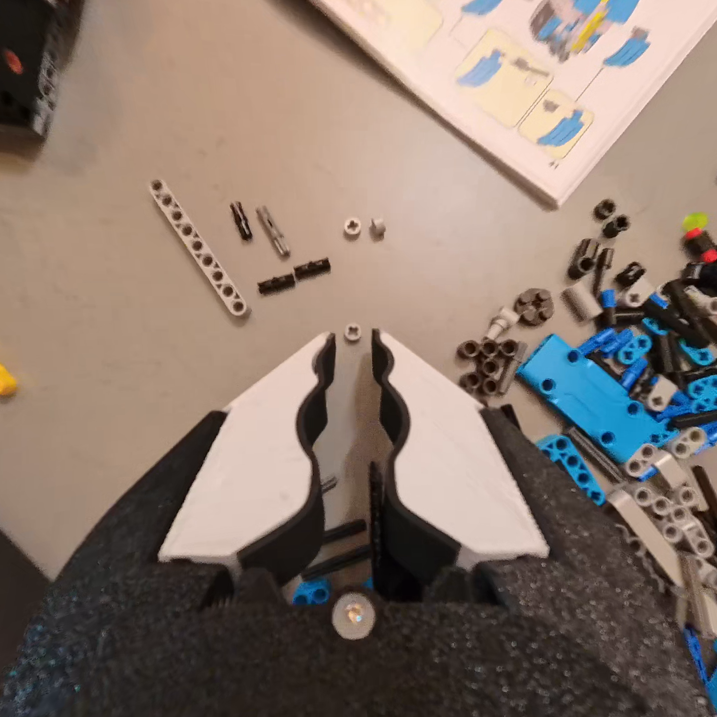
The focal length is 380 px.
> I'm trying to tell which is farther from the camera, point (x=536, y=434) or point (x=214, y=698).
point (x=536, y=434)
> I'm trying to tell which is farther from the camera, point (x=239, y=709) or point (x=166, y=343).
point (x=166, y=343)
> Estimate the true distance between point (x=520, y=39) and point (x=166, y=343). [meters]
0.207 m
